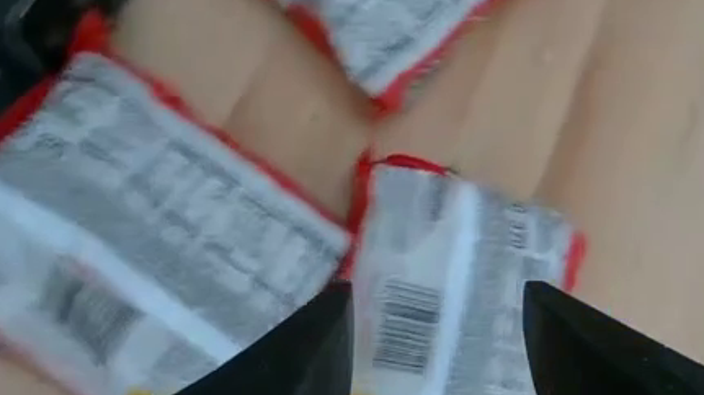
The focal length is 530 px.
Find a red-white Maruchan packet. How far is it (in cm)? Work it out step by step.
Position in the image: (116, 250)
Edge pixels: (23, 357), (218, 132)
Size in the image = √((218 - 23)² + (357 - 132)²) = 298 px
Physical size ≈ 9.3 cm
Depth = focal length × physical size / size in the image = 530 × 9.3 / 298 = 16.5 cm
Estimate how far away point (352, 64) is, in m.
0.211
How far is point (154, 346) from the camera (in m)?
0.162
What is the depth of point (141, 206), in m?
0.166
